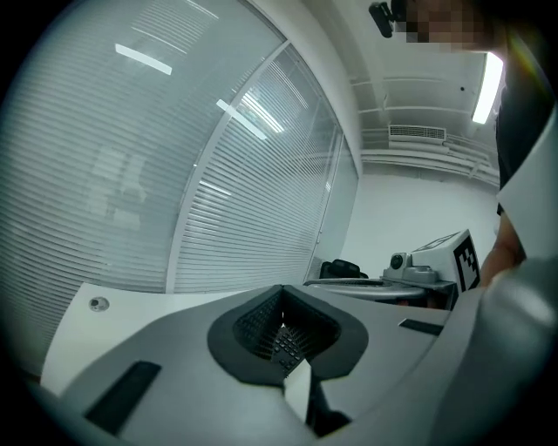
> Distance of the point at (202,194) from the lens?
43.1 centimetres.
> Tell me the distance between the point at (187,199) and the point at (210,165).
14.8 centimetres.
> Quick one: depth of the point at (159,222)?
34.3 centimetres.
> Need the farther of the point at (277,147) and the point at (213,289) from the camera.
The point at (277,147).
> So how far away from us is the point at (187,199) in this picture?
38.4 centimetres.
